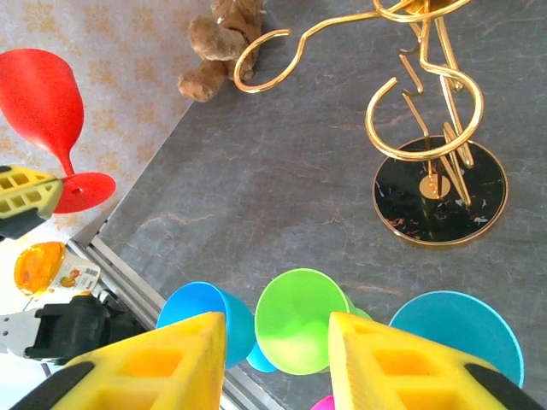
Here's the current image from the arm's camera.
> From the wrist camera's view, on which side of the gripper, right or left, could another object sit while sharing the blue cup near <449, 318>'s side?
Right
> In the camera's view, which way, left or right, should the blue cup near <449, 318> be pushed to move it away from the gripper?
Right
